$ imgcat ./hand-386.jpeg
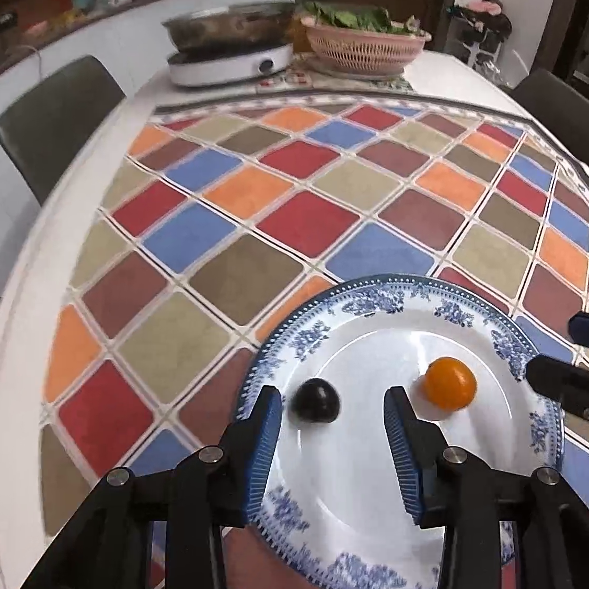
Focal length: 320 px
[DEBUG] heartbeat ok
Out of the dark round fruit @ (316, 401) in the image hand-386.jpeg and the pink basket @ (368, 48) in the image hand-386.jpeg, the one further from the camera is the pink basket.
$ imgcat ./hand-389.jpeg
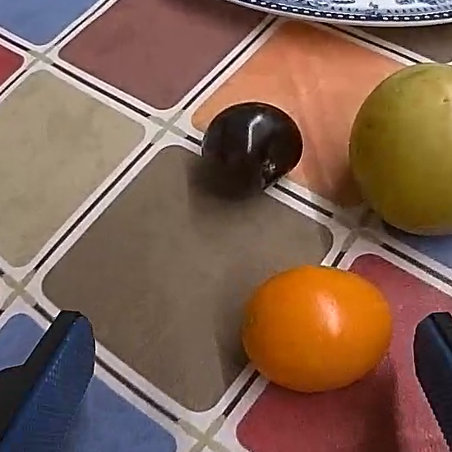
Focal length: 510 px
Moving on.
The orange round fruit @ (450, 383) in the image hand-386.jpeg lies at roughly 7 inches from the camera.
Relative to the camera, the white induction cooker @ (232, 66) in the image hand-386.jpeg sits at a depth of 16 inches.
